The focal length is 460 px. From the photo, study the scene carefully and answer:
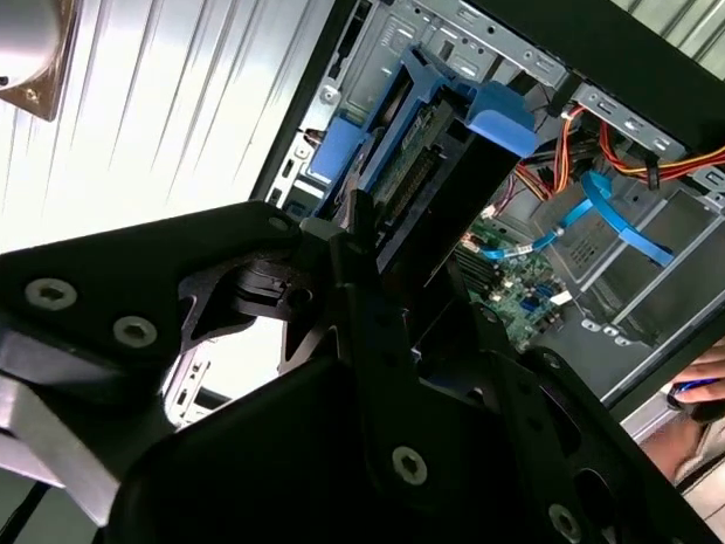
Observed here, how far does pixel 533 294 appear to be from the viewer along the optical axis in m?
0.512

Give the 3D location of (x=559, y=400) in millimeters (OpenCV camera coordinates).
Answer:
(48, 31, 112)

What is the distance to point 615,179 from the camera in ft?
1.248

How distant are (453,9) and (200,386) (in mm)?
347

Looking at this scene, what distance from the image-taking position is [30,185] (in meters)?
0.487

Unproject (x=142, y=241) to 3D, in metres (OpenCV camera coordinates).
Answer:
(-0.041, -0.006, 0.085)

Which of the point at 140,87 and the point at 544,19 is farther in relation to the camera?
the point at 140,87

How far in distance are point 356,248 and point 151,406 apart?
59mm

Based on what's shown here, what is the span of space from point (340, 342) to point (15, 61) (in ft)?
1.487

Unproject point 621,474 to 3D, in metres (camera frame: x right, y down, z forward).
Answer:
(0.055, 0.043, 0.097)

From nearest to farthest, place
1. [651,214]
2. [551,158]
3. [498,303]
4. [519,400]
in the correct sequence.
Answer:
[519,400] → [651,214] → [551,158] → [498,303]

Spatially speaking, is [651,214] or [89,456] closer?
[89,456]

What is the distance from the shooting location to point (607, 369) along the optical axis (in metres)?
0.416

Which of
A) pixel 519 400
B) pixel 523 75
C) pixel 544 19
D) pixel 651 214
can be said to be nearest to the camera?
pixel 519 400

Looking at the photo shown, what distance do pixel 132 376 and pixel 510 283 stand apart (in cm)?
46.3

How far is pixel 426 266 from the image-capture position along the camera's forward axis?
0.133 meters

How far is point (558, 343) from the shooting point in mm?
508

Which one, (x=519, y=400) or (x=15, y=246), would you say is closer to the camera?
(x=519, y=400)

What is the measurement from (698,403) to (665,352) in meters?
0.279

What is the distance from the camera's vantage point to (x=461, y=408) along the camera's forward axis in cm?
8.4

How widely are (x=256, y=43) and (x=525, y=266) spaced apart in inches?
13.62

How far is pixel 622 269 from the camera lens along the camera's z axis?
47.1 centimetres

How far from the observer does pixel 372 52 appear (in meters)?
0.263
